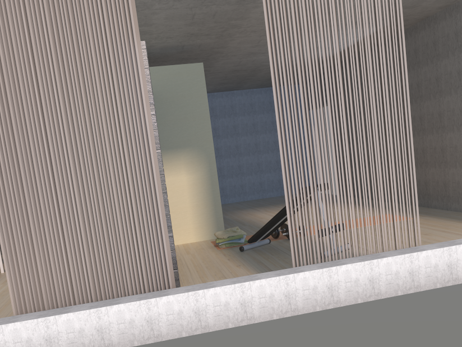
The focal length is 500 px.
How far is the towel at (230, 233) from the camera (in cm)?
662.7
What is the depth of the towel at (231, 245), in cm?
666.1
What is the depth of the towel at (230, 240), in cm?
663.0
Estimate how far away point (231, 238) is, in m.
6.569
